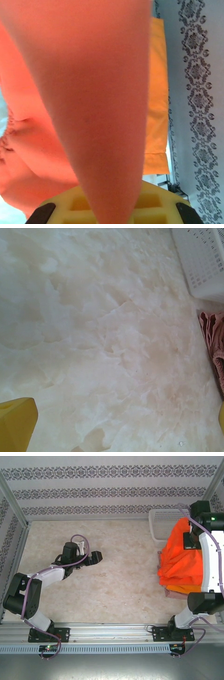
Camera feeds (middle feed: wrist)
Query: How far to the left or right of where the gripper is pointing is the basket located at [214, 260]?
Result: right: 0.174 m
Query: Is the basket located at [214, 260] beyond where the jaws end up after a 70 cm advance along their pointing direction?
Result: no
